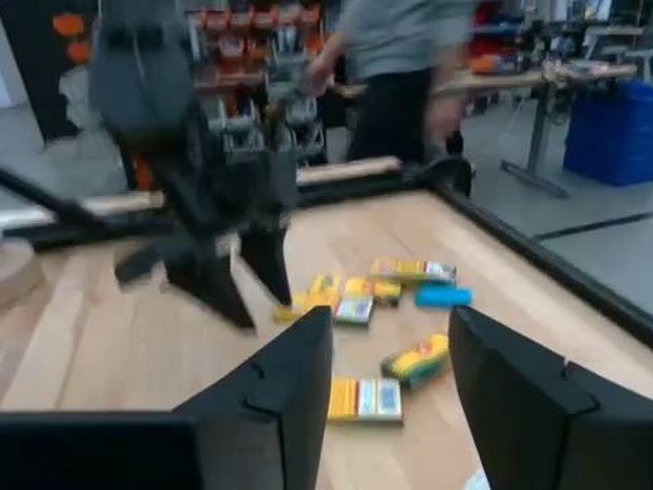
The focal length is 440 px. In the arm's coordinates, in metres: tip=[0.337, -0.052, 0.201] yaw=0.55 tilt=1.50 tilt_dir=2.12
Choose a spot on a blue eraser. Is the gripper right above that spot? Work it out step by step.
Blue eraser: pixel (441, 297)
Going straight down, the gripper lands: below the picture
Error right in the picture ≈ 0.075 m
Error up in the picture ≈ 0.295 m
Picture right, in the arm's axes = (cos(yaw), sin(yaw)) = (cos(0.55), sin(0.55)) = (0.853, 0.523)
Picture up, in the arm's axes = (-sin(yaw), cos(yaw)) = (-0.523, 0.853)
Move = error right × picture right + error up × picture up = 0.075 × (0.853, 0.523) + 0.295 × (-0.523, 0.853) = (-0.090, 0.291) m
Target = tip + move = (0.337, -0.052) + (-0.090, 0.291) = (0.247, 0.239) m
Length of the move = √((-0.090)² + 0.291²) = 0.305 m
Lined up (within 0.02 m)? 0.305 ≥ 0.02, so no
